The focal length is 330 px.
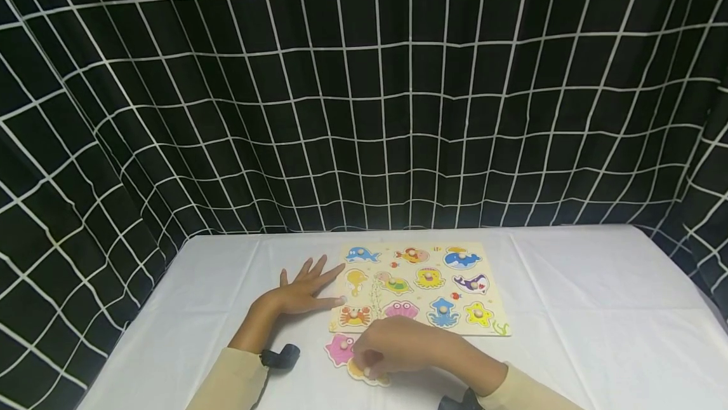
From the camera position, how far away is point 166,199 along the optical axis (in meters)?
0.69

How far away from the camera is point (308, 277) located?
646 millimetres

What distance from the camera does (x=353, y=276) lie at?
0.65m

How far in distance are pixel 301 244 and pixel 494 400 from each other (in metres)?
0.48

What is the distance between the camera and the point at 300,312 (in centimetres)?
57.0

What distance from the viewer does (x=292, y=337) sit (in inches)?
21.83

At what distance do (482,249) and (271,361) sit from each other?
0.45m

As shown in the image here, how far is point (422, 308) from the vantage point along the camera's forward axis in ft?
1.89

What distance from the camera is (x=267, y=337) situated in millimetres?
507

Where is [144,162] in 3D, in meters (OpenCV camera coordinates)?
(-0.426, -0.090, 0.633)

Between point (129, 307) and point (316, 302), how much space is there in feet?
1.09

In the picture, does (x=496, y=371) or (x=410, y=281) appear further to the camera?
(x=410, y=281)

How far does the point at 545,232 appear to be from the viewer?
711 mm

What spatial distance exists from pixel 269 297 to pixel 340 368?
0.16 meters

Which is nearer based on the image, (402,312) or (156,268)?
(402,312)

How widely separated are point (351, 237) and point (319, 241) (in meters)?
0.07

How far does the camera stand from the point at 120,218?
541 mm

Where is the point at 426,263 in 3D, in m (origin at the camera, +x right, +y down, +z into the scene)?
(0.124, 0.129, 0.656)

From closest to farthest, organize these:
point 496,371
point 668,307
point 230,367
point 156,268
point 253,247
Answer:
point 496,371 < point 230,367 < point 668,307 < point 156,268 < point 253,247

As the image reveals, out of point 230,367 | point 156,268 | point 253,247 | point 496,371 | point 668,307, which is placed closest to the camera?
point 496,371

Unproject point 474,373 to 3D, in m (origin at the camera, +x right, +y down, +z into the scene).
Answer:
(0.131, 0.220, 0.394)

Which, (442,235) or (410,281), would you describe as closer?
(410,281)

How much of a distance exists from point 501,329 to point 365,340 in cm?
23.3
